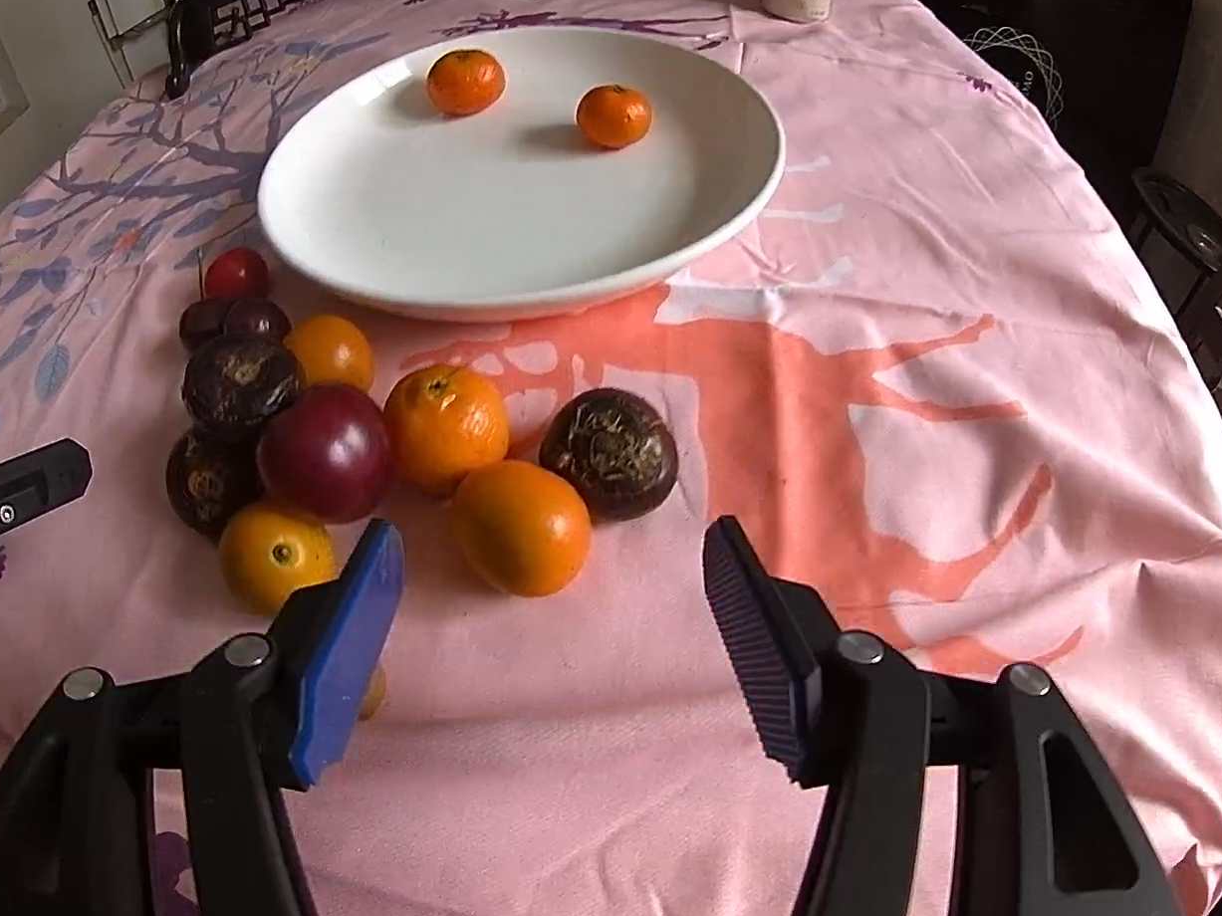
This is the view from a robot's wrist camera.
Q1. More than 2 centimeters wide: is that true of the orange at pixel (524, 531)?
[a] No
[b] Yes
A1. b

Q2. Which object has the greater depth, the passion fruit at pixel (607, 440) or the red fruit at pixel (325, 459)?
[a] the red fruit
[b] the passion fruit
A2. b

